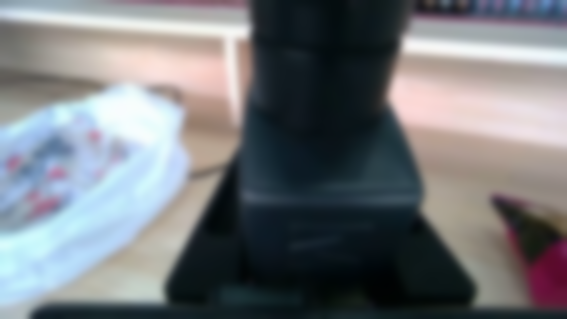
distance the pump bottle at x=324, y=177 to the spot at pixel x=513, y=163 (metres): 0.478
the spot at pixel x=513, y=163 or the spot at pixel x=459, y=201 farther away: spot at pixel x=513, y=163
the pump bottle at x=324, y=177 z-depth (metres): 0.060
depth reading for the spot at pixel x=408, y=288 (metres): 0.066
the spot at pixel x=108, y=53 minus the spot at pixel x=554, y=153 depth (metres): 0.193
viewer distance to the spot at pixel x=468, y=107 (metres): 0.439
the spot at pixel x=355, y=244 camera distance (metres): 0.066
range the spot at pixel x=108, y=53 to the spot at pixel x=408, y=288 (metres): 0.731
